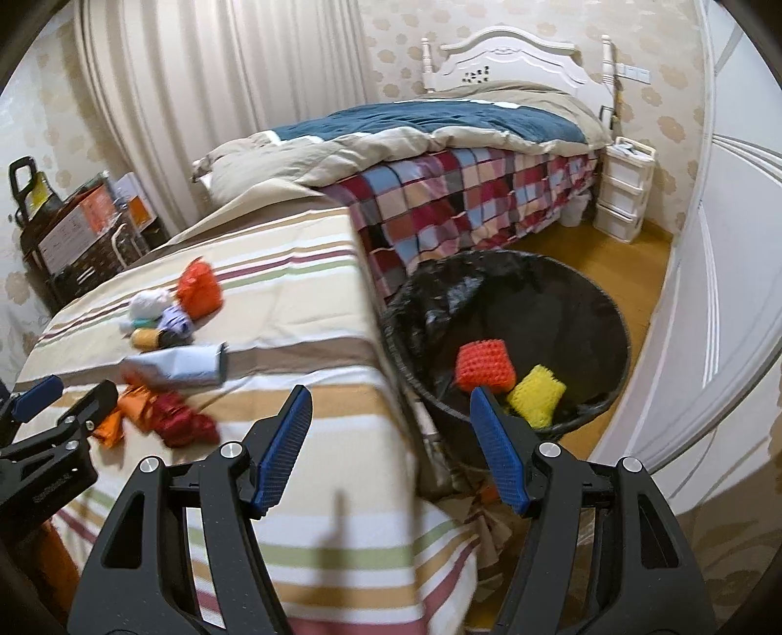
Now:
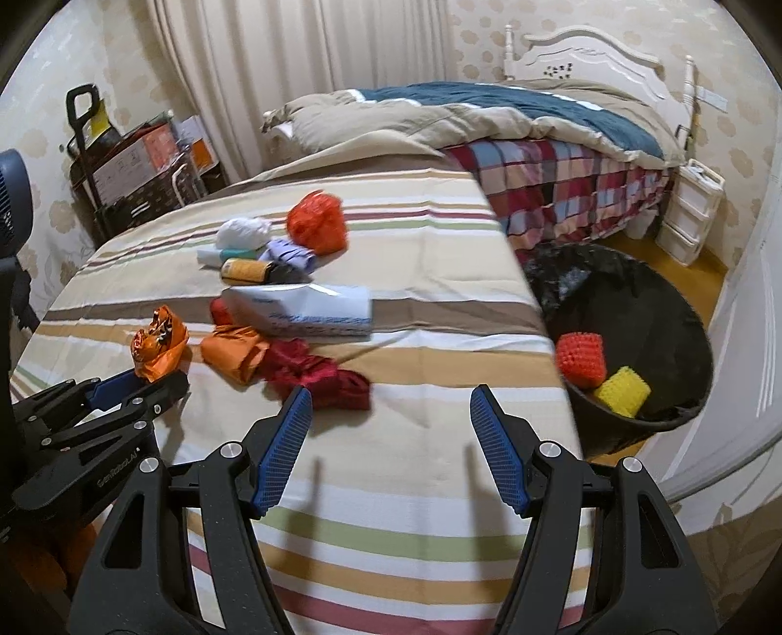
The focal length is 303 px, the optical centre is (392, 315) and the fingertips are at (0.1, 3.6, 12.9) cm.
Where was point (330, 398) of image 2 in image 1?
[188, 436]
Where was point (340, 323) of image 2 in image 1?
[198, 377]
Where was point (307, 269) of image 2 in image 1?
[184, 333]
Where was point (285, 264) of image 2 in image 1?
[170, 330]
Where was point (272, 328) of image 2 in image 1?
[158, 385]
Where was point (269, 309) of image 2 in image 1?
[152, 371]
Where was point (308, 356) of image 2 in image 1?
[177, 405]
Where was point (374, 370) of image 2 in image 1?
[222, 412]
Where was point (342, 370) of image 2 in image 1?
[197, 414]
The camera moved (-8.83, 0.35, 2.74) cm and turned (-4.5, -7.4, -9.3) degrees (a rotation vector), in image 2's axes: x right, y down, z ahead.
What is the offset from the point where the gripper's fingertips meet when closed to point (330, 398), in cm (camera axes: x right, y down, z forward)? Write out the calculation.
Same point in image 1: (188, 436)
Lens distortion: too large to triangulate
Depth by eye ~ 13.9 cm
Right of the camera ~ -3.0 cm
Down from the camera ~ 4.0 cm
Offset = (right, down, depth) - fingertips = (-3.0, 4.0, 13.9) - (0.1, 3.6, 12.9) = (-3.1, 0.4, 1.0) cm
Between the fingers? maybe
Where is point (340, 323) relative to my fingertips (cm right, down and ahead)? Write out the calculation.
Same point in image 1: (198, 377)
Lens distortion: too large to triangulate
Depth by eye ~ 17.0 cm
Right of the camera = (x - centre x) * depth / focal length = (340 - 392) * 17.0 / 303 = -2.9 cm
Down from the camera = (y - centre y) * depth / focal length = (323 - 315) * 17.0 / 303 = 0.4 cm
Offset = (right, down, depth) - fingertips = (-2.9, 0.4, 17.0) - (0.1, 3.6, 12.9) = (-3.0, -3.2, 4.1) cm
Between the fingers? no
